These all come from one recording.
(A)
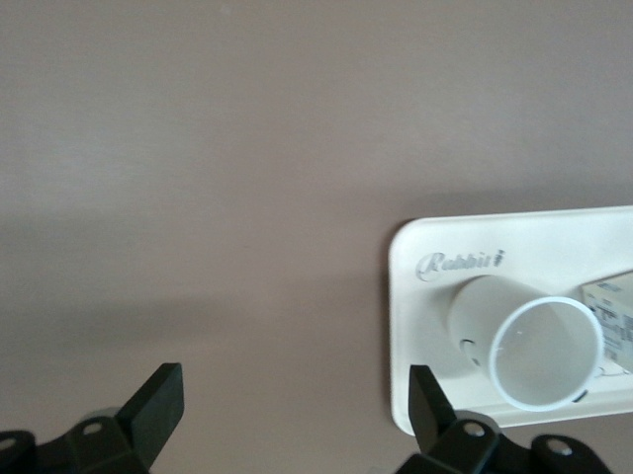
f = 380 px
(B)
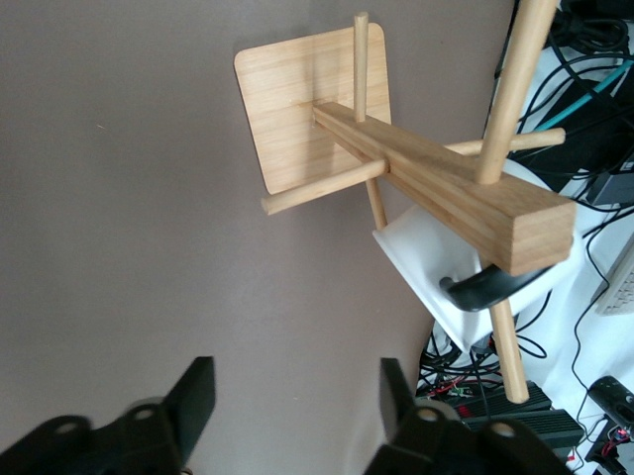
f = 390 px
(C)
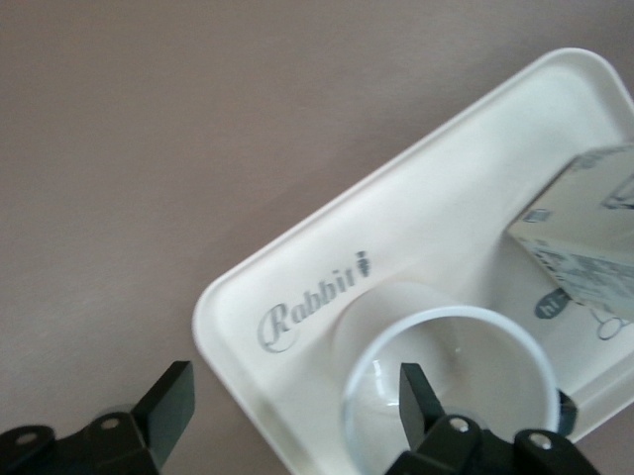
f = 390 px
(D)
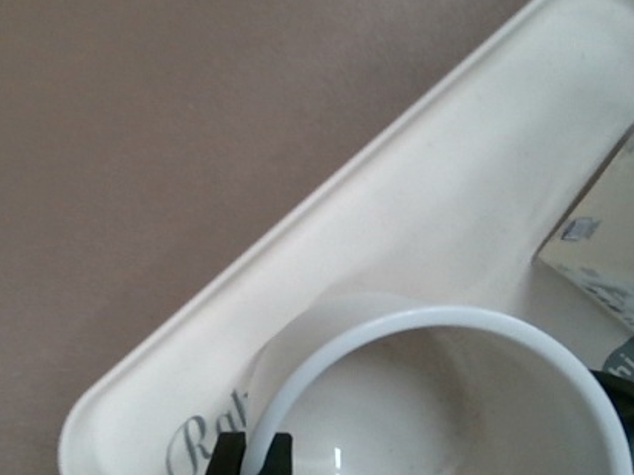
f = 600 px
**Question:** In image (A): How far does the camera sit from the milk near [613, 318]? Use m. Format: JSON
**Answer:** {"answer_m": 0.351}

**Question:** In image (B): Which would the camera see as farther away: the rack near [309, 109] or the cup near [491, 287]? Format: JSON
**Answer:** {"answer": "rack"}

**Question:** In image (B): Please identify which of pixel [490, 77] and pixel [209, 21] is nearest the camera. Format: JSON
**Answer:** {"answer": "pixel [209, 21]"}

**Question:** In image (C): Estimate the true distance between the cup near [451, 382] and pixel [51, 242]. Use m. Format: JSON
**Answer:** {"answer_m": 0.267}

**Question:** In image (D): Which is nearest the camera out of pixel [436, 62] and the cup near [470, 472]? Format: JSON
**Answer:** {"answer": "cup near [470, 472]"}

